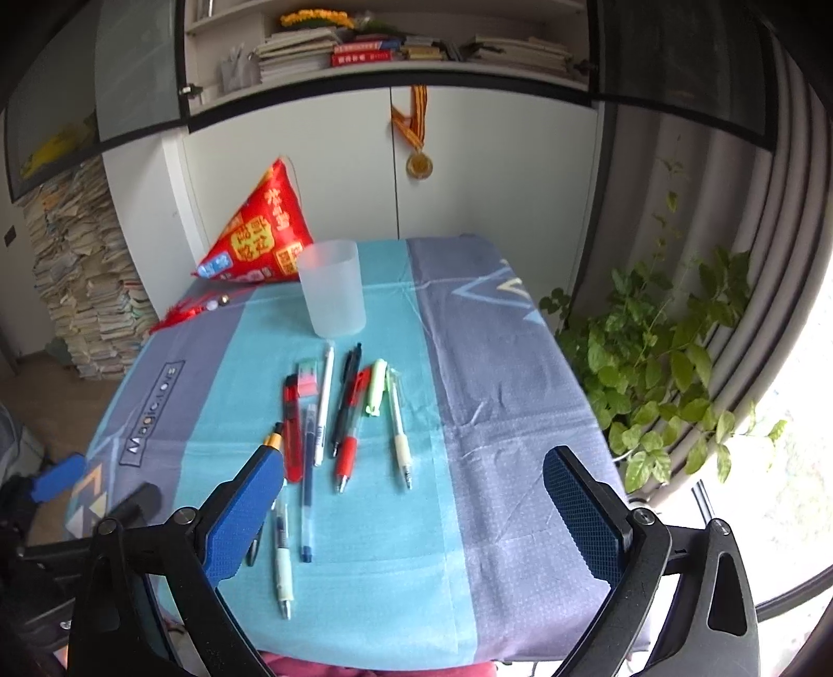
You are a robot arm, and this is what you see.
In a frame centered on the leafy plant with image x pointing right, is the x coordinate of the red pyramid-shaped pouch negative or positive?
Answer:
negative
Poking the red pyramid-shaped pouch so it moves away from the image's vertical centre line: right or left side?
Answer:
right
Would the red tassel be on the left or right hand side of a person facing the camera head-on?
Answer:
right
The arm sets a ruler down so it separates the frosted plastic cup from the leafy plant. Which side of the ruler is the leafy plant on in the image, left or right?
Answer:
right
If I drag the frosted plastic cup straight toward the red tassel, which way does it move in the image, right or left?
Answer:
left
